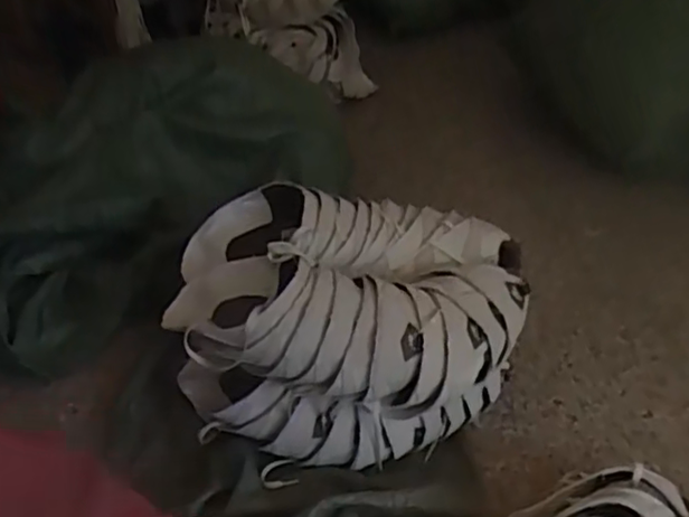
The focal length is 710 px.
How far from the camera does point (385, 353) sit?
857 mm

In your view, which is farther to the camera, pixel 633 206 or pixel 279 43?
pixel 279 43

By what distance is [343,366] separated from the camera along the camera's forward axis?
2.800 ft

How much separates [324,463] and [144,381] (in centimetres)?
38.5

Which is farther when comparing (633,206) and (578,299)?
(633,206)

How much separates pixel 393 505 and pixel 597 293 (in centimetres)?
64.3

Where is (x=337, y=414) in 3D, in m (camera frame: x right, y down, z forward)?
(-0.009, 0.202, 0.918)

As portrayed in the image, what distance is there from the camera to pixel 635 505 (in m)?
0.80

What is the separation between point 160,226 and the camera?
4.041ft

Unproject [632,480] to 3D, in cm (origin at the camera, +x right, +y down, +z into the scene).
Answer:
(34.0, 26.2, 83.0)

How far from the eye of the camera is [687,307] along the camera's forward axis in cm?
129.1

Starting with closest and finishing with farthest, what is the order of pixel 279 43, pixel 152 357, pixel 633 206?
pixel 152 357, pixel 633 206, pixel 279 43

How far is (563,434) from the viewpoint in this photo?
1.03m

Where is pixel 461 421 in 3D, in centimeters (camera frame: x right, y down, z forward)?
(16.0, 22.3, 96.7)

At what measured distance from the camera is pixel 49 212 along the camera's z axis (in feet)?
4.27

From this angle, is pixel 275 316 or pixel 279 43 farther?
pixel 279 43

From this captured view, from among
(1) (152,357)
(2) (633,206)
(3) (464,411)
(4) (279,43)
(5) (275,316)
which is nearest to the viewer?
(5) (275,316)

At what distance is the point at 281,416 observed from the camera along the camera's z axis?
0.94 m

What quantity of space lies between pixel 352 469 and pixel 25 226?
77.7 centimetres

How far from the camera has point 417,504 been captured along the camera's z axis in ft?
2.87

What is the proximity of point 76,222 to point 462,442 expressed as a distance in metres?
0.78

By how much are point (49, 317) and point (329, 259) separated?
57.2 cm

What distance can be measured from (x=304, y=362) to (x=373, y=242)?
220mm
